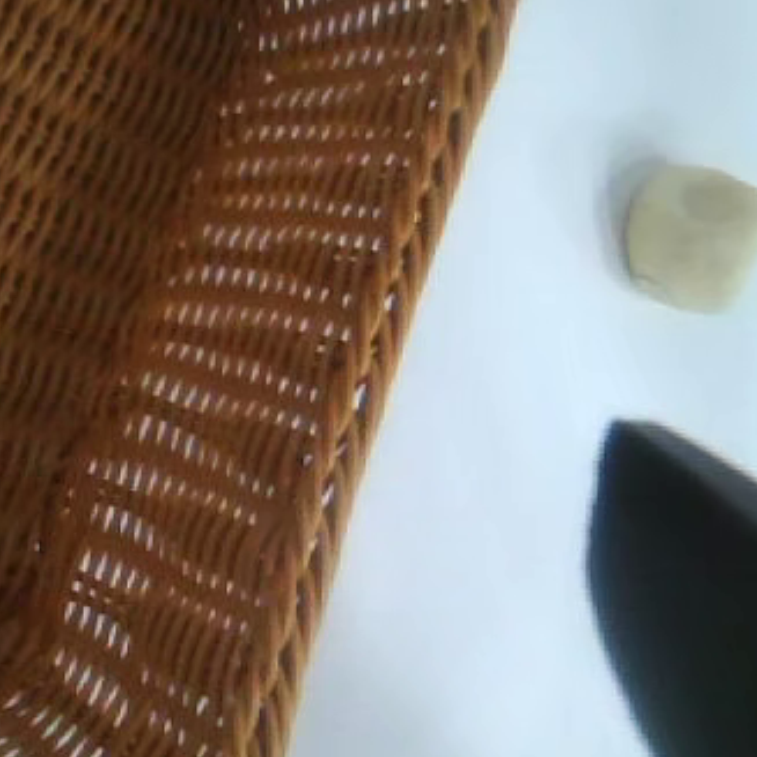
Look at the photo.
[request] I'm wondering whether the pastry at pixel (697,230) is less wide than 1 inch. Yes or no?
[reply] no
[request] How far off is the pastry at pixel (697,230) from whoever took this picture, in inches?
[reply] 18.9
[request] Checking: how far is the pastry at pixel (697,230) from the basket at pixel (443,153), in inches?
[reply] 9.1
